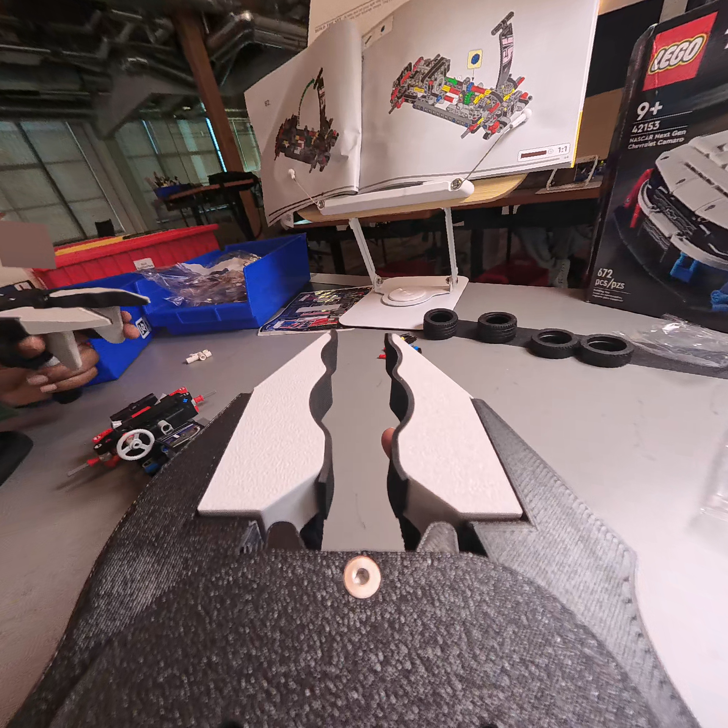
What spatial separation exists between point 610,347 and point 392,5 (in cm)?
47.7

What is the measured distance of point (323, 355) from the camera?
11.6cm

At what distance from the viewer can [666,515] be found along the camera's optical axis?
17.1 centimetres

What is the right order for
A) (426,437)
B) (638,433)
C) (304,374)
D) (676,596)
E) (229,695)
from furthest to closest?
(638,433) > (676,596) > (304,374) > (426,437) > (229,695)

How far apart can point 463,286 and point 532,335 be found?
0.216 meters

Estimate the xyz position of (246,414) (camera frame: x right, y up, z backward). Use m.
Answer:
(-0.034, -0.014, -0.087)

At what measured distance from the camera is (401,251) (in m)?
3.417

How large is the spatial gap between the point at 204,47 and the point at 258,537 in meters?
5.396

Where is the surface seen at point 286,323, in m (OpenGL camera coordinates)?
(-0.131, 0.067, -0.512)

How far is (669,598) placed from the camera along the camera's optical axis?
0.463 ft

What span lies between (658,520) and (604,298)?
0.306 m

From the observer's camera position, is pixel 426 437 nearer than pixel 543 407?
Yes

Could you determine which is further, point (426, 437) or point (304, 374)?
point (304, 374)

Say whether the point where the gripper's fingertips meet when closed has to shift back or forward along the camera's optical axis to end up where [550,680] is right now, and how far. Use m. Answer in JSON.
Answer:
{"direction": "back", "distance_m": 0.113}

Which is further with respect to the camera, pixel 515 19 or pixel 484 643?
pixel 515 19

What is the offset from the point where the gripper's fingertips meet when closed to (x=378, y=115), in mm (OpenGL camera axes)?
(18, 294, -227)

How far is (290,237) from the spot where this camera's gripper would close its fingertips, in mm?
635

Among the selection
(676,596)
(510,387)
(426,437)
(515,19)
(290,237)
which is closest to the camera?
(426,437)

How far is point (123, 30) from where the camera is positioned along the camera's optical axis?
356.9 centimetres

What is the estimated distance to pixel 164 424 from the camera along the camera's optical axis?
25.4cm

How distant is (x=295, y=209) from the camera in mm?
476

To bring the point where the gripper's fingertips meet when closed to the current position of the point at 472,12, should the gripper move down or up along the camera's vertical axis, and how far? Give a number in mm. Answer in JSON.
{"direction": "up", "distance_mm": 357}

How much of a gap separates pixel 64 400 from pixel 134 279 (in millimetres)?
360

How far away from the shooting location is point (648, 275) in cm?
33.6

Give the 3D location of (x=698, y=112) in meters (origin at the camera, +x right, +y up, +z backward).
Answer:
(0.291, 0.219, -0.265)

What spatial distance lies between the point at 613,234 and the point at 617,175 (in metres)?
0.061

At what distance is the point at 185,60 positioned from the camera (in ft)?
14.175
